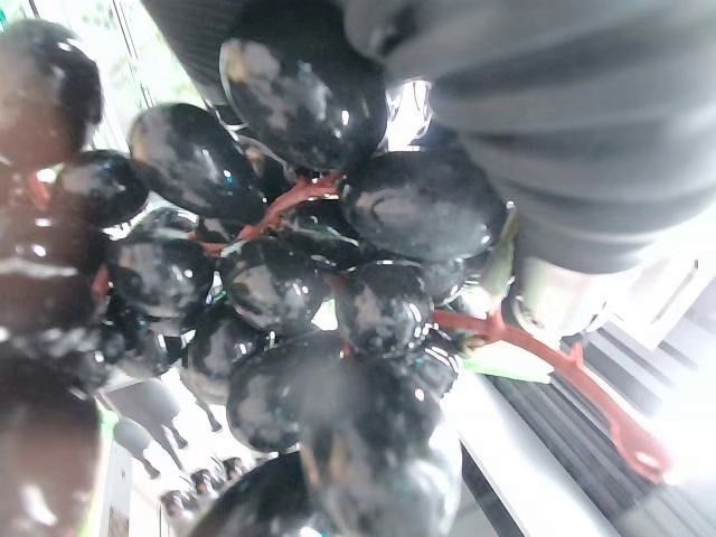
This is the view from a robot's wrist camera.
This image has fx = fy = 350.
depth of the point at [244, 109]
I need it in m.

roughly 0.072 meters

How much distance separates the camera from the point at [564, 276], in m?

roughly 0.076 meters

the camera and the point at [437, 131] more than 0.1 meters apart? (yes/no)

no

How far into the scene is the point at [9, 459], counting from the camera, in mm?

roughly 74 millimeters

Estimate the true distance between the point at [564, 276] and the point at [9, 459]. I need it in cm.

roughly 12.5 centimeters

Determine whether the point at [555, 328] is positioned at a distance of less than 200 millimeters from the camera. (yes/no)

yes

